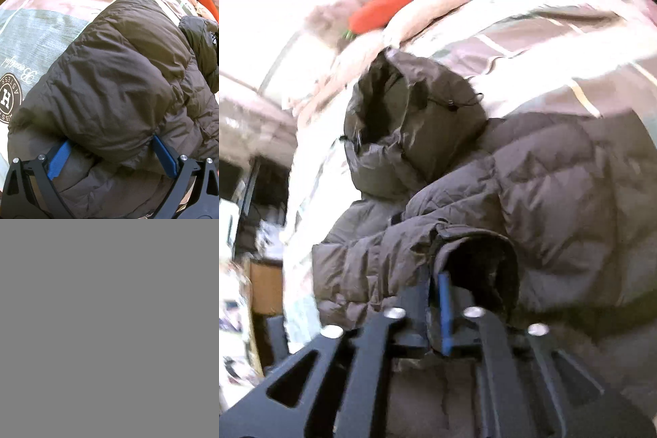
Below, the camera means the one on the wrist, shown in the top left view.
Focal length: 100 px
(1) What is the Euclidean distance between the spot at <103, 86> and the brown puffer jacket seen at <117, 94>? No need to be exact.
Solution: 13mm
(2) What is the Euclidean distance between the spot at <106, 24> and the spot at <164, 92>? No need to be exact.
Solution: 100mm
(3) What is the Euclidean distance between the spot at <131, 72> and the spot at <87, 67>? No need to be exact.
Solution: 38mm
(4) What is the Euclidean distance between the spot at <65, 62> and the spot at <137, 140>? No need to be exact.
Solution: 104mm
